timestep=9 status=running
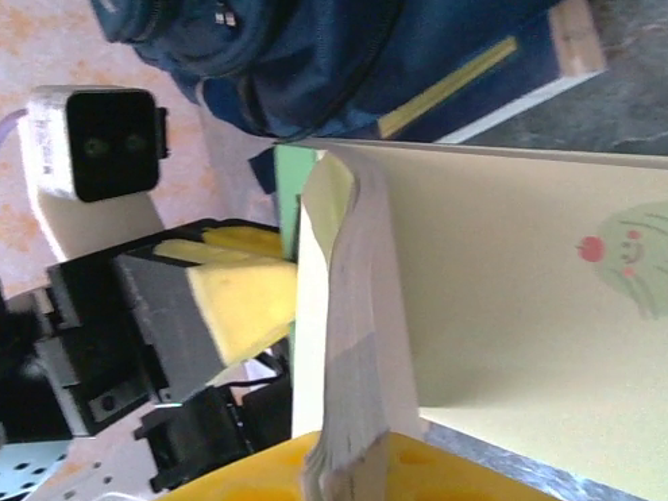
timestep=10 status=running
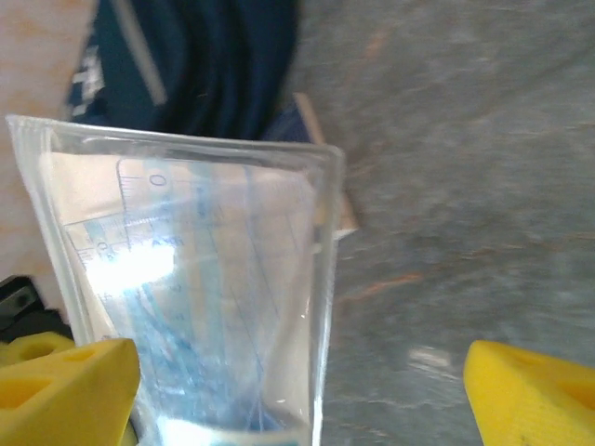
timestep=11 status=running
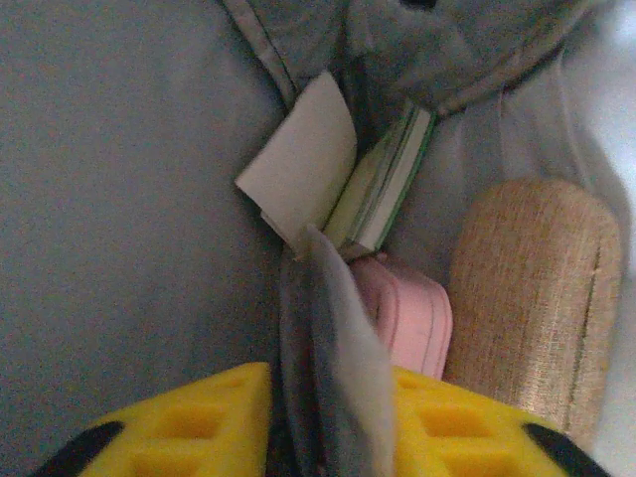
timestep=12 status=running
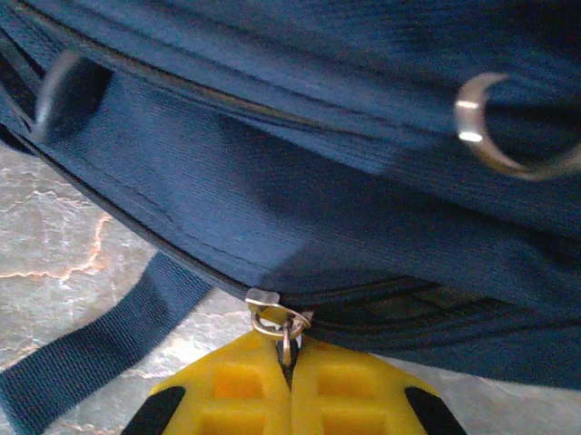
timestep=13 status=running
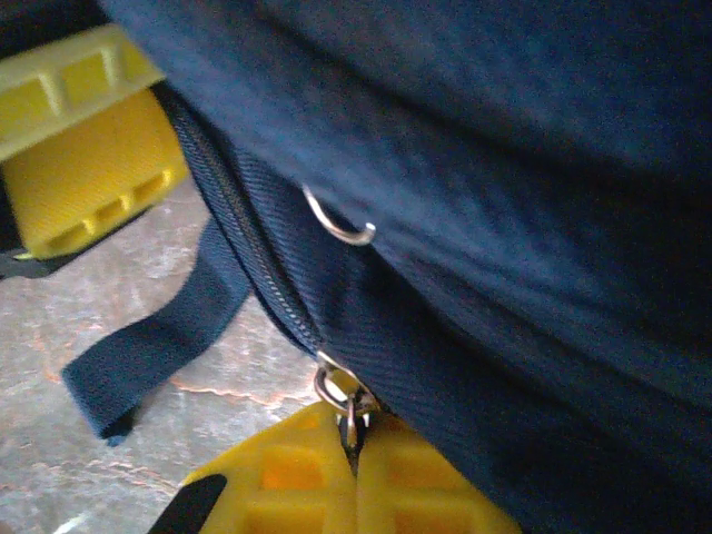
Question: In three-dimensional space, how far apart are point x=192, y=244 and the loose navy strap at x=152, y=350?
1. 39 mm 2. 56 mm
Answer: 1

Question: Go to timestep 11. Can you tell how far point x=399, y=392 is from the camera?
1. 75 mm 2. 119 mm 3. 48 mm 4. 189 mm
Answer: 1

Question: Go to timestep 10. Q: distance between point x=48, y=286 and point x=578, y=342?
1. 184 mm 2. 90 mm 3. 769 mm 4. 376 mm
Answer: 3

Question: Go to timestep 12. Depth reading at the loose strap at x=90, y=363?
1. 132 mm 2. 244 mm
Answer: 1

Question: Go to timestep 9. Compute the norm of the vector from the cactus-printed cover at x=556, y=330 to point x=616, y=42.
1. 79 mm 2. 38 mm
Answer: 1

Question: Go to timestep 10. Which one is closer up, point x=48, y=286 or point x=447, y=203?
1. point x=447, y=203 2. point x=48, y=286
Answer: 1

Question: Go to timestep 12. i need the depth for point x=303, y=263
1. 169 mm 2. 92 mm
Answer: 2

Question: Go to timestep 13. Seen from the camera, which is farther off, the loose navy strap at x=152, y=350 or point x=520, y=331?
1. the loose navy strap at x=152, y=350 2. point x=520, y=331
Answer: 1

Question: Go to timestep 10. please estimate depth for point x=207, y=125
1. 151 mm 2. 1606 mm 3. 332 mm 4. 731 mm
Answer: 3

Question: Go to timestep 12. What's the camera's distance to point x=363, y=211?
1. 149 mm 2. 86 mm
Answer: 2

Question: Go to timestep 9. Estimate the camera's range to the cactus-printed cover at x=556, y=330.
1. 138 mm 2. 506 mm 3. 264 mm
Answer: 1

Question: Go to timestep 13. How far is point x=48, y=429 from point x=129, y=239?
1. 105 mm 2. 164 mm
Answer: 1

